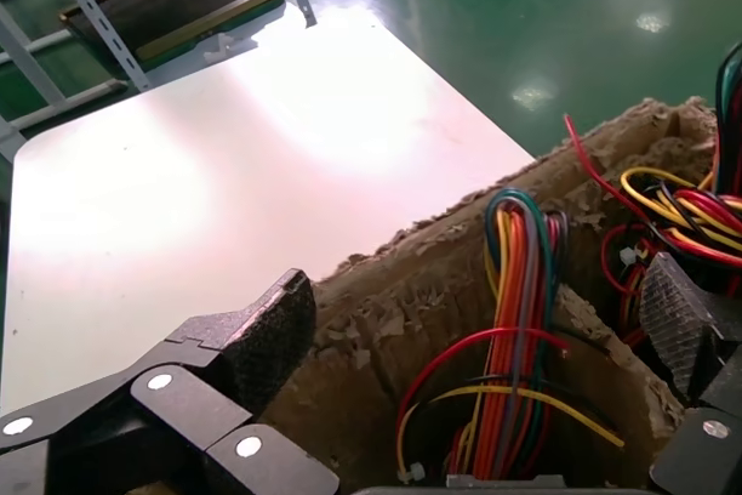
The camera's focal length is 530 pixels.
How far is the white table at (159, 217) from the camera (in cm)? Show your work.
Real size ≈ 59.4 cm
Edge pixels: (6, 299), (434, 71)
Apparent size = √((434 − 6)² + (299 − 71)²) = 485 px
Depth = focal length × real size / apparent size = 530 × 59.4 / 485 = 64.9 cm
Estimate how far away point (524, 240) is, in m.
0.159
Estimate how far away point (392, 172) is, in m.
0.631
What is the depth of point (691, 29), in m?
1.962
